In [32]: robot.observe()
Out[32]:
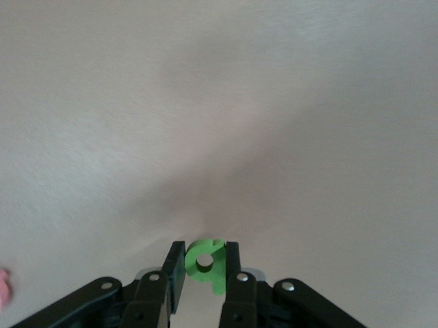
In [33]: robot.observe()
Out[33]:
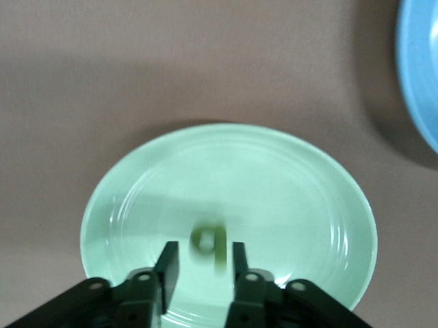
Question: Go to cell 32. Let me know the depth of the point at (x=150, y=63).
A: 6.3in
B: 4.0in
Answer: A

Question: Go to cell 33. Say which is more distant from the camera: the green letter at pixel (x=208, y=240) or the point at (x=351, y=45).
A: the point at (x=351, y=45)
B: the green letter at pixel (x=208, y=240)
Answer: B

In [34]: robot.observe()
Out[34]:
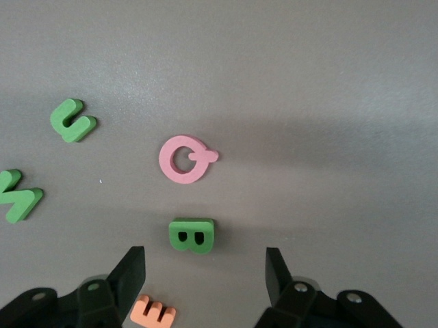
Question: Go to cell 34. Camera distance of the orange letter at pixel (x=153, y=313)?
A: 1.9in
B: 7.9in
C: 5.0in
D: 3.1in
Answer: B

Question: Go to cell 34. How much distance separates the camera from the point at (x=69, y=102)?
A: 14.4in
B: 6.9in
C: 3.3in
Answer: B

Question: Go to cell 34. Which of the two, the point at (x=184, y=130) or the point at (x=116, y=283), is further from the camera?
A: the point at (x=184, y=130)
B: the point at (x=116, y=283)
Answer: A

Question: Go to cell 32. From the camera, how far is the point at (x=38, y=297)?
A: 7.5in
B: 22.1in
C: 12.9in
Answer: A

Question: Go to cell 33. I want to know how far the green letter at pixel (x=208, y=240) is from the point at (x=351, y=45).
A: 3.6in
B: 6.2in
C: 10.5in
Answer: B

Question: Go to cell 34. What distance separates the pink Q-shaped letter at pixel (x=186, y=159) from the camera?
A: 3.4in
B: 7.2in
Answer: B

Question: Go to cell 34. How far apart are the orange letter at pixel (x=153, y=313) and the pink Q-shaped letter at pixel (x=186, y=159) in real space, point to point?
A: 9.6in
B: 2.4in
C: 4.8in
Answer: C

